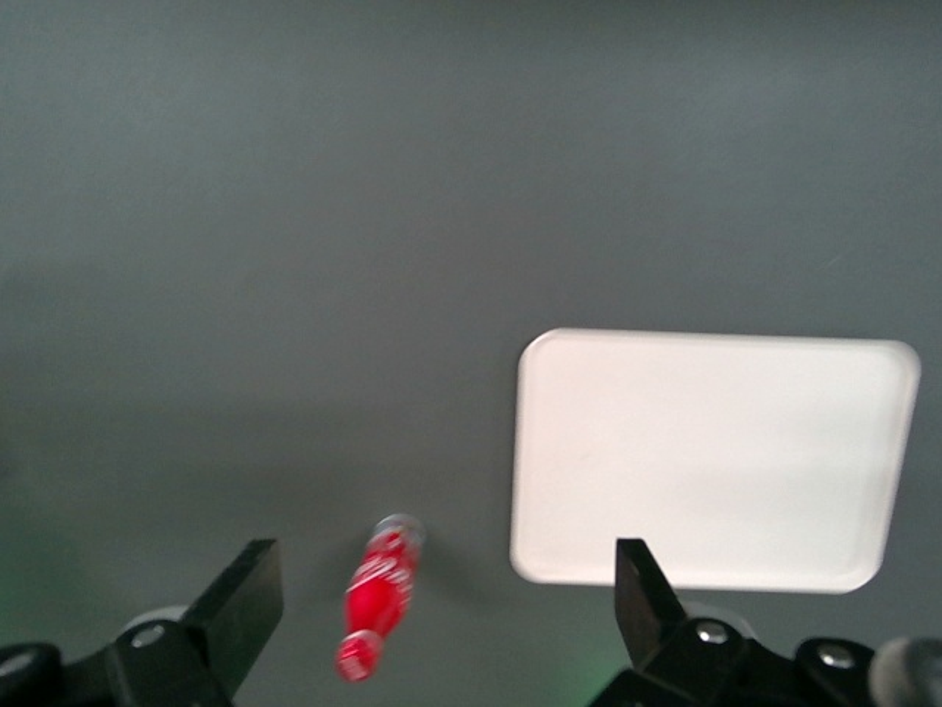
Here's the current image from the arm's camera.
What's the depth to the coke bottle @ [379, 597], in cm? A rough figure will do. 49 cm
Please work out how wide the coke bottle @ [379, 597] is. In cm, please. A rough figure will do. 5 cm
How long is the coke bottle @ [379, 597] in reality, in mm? 168 mm
